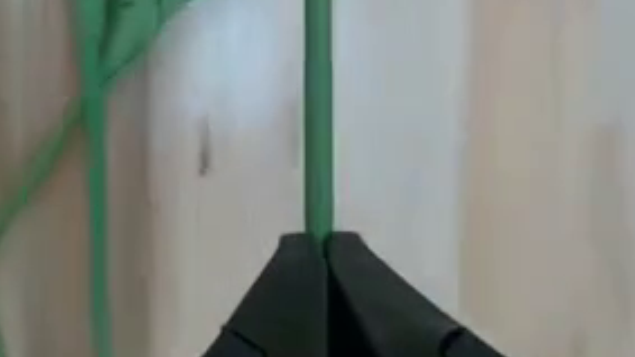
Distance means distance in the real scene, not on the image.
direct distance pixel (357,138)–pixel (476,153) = 40 millimeters
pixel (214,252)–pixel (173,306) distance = 19 millimeters
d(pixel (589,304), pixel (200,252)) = 131 millimeters
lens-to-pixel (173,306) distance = 207 millimeters
